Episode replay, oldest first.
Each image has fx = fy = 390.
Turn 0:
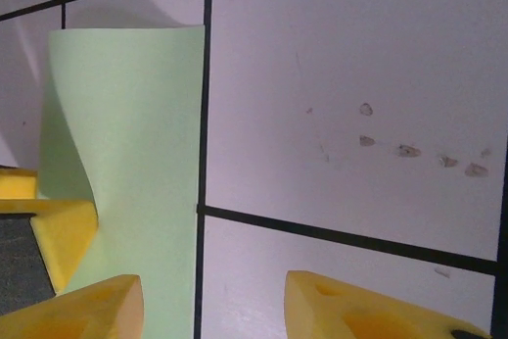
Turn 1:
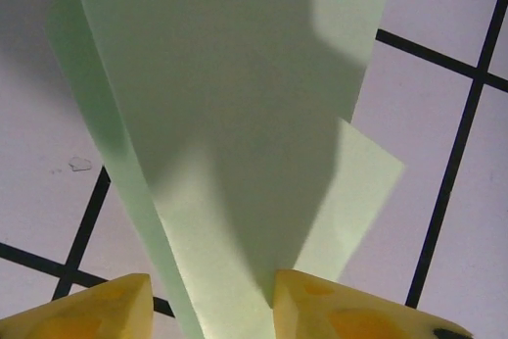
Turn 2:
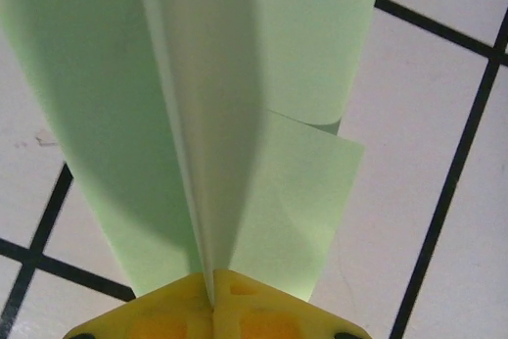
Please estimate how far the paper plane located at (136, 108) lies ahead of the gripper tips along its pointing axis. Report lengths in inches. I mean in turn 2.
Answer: 1.1
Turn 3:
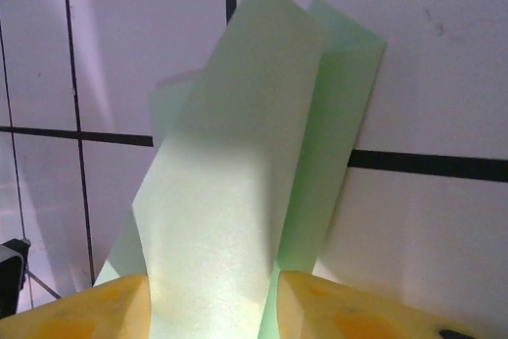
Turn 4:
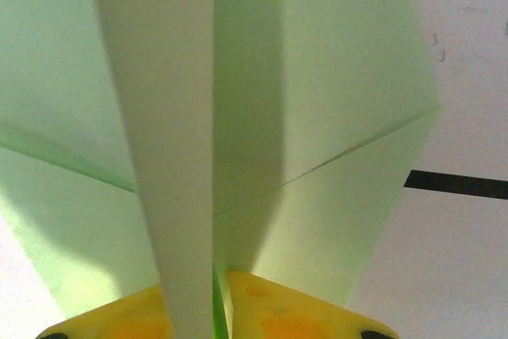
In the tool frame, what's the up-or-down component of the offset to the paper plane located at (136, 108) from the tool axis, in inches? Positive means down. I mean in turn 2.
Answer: -1.5
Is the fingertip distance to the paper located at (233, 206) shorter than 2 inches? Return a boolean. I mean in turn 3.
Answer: True
